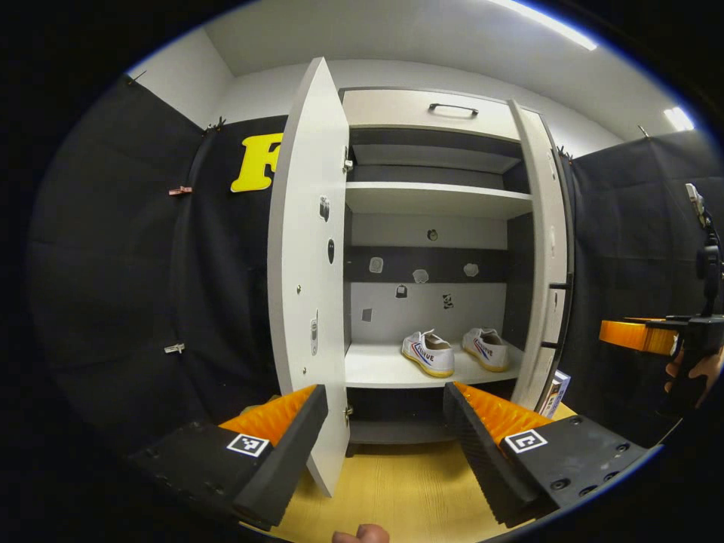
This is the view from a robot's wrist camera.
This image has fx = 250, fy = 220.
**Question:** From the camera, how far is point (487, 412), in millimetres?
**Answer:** 90

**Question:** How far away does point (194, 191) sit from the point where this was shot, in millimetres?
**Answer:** 827

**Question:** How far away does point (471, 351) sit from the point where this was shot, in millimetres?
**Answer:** 562

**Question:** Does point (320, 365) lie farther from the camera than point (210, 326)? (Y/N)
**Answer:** N.

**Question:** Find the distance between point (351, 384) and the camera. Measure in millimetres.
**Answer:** 446

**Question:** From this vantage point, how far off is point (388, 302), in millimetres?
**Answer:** 717

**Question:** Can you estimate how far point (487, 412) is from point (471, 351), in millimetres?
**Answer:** 548

